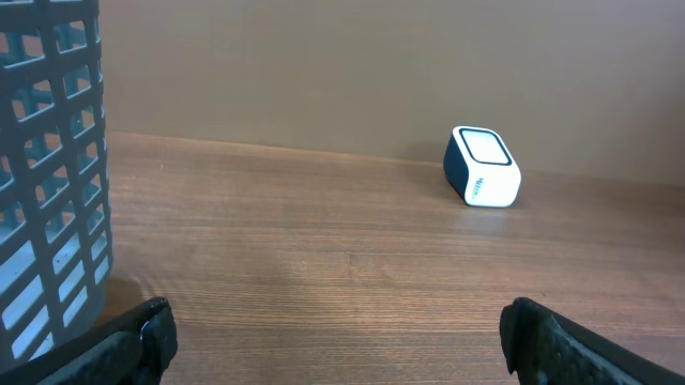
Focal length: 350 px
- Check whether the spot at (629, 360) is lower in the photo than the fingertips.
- Yes.
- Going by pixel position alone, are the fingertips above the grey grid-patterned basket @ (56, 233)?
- No.
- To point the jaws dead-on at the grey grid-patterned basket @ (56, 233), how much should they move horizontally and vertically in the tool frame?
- You'd move 16.9 centimetres left and 3.8 centimetres down.
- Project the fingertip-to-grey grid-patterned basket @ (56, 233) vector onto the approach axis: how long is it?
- 10.0 centimetres or so.
